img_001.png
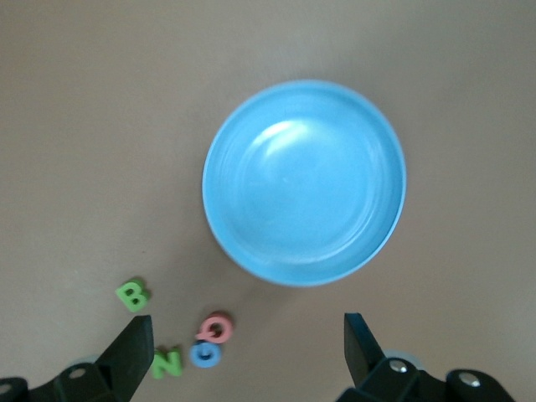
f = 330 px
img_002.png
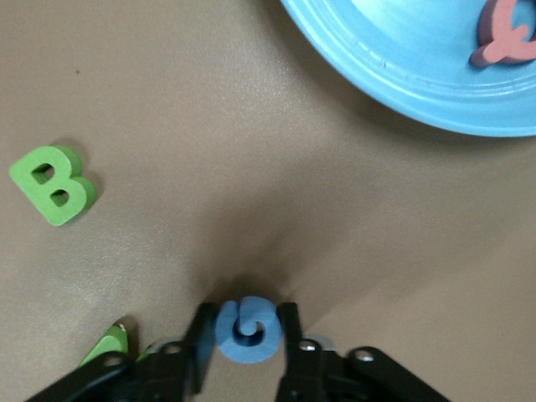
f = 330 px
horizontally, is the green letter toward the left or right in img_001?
Left

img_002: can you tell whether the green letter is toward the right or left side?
Left

